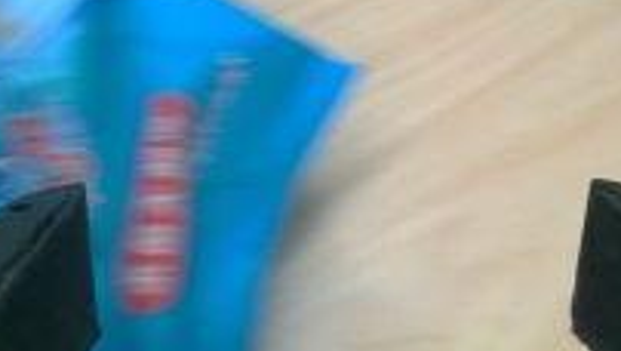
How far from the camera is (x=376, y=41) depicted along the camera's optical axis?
0.763ft

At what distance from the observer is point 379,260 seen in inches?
7.32

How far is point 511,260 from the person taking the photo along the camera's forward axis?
19.1 cm

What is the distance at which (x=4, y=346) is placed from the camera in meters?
0.068

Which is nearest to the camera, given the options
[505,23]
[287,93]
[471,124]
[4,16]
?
[4,16]

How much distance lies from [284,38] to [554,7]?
13.3cm

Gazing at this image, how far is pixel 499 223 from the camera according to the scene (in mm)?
197

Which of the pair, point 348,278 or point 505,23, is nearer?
point 348,278

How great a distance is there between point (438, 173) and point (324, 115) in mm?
54

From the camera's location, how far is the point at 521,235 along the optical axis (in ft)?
0.643

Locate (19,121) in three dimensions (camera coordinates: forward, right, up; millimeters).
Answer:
(124, -55, 10)

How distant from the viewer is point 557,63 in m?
0.236

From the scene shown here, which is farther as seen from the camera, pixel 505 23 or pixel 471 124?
pixel 505 23

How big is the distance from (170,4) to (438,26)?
11.7cm

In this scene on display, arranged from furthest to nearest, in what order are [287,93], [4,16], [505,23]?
[505,23]
[287,93]
[4,16]

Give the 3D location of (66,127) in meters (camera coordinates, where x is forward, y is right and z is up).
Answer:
(0.126, -0.047, 0.009)

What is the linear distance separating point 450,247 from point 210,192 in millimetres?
79

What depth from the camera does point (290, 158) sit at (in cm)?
15.8

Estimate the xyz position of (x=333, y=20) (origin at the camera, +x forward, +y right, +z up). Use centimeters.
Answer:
(23.7, 0.8, 5.5)

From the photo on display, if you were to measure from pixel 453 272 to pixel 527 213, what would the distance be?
32 mm

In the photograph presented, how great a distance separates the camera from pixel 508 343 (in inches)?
6.96

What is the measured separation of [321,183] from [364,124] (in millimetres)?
27
